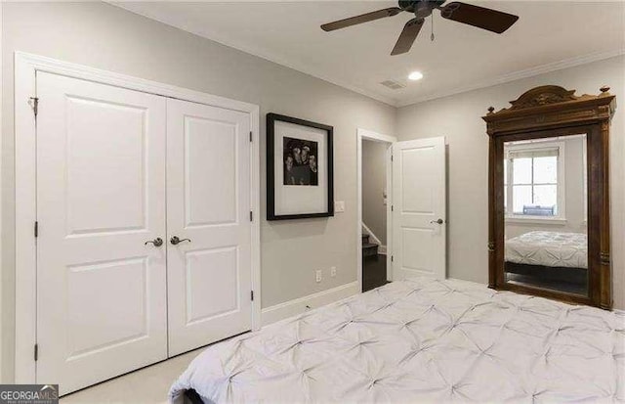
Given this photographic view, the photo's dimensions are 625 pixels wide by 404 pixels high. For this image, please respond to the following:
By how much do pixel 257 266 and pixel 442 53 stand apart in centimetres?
273

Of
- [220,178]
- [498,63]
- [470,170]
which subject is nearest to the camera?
[220,178]

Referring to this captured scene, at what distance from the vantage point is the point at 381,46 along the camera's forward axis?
3090 millimetres

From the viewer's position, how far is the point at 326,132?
3785 millimetres

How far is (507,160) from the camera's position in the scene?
3.66 m

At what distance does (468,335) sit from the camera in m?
1.47

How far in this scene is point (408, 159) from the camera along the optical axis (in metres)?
4.51

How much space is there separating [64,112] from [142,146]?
487 mm

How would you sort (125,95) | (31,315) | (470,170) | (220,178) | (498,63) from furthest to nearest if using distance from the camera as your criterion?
1. (470,170)
2. (498,63)
3. (220,178)
4. (125,95)
5. (31,315)

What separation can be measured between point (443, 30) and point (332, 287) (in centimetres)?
281

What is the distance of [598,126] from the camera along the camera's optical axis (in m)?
3.11

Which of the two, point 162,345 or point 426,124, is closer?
point 162,345

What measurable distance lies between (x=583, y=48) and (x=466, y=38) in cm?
121

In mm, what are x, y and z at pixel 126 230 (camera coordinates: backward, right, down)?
(-2383, -1334, 203)

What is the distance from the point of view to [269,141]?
321cm

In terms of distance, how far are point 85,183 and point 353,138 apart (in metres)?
2.90

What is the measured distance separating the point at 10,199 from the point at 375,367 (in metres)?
2.24

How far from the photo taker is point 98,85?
2264 millimetres

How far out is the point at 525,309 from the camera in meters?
1.82

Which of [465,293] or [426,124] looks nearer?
[465,293]

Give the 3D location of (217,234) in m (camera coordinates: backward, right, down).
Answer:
(-2.87, -0.82, 0.28)

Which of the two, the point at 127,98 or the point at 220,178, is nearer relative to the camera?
the point at 127,98

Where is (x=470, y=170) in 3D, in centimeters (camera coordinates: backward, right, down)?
(-415, 197, -39)
